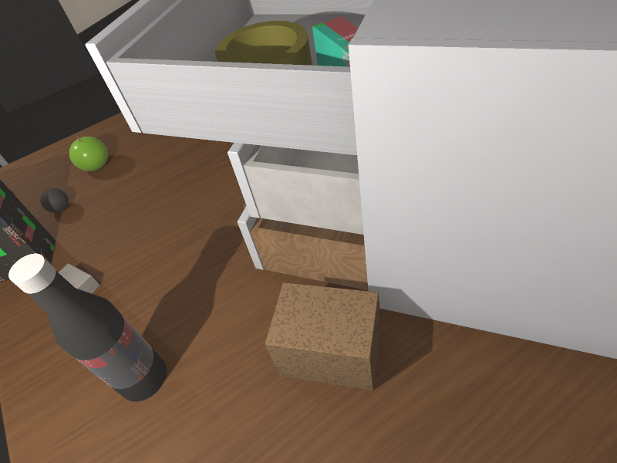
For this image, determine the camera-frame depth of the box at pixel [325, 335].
Roughly 45.5 centimeters.

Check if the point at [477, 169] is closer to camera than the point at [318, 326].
Yes.

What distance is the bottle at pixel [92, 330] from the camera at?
Roughly 42.1 centimeters.

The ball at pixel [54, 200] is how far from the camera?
Roughly 74.8 centimeters.

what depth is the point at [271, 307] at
Roughly 58.4 centimeters.

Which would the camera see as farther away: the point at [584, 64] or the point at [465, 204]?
The point at [465, 204].

